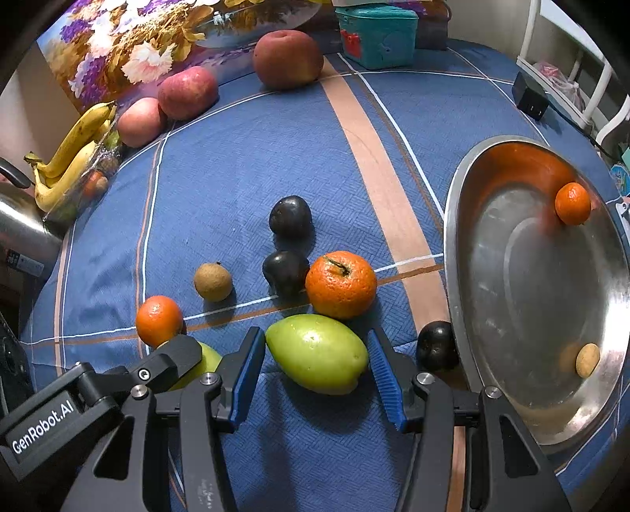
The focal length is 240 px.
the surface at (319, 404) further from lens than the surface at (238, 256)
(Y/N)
N
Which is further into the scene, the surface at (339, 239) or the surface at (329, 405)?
The surface at (339, 239) is further away.
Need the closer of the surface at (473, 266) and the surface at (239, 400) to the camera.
The closer one is the surface at (239, 400).
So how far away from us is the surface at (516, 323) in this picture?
Roughly 4.6 inches from the viewpoint.
